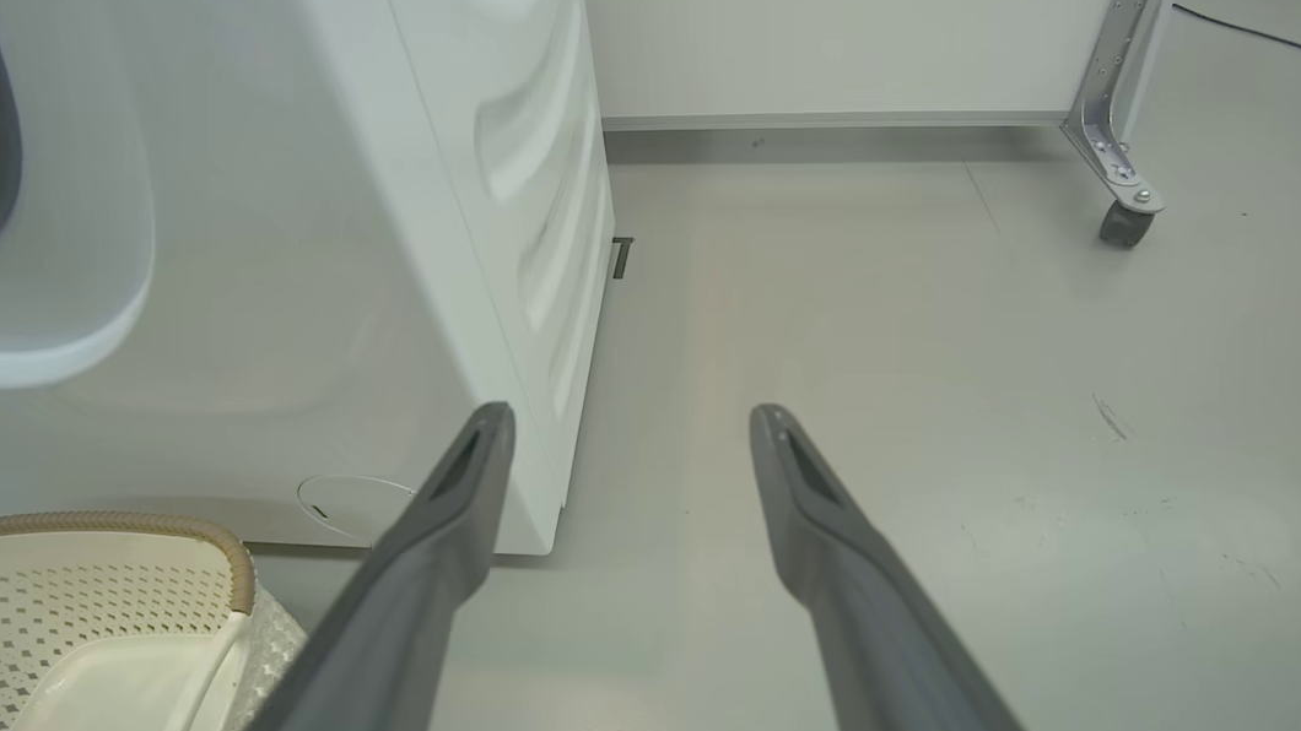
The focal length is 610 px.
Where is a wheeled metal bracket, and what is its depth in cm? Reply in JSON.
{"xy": [1090, 123], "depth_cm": 67.8}
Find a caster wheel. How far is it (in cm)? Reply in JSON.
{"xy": [1123, 229], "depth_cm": 61.1}
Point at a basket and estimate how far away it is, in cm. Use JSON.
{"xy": [59, 671], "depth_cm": 42.2}
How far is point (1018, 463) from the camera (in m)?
0.467
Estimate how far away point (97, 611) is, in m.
0.414
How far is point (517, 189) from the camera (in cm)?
35.0
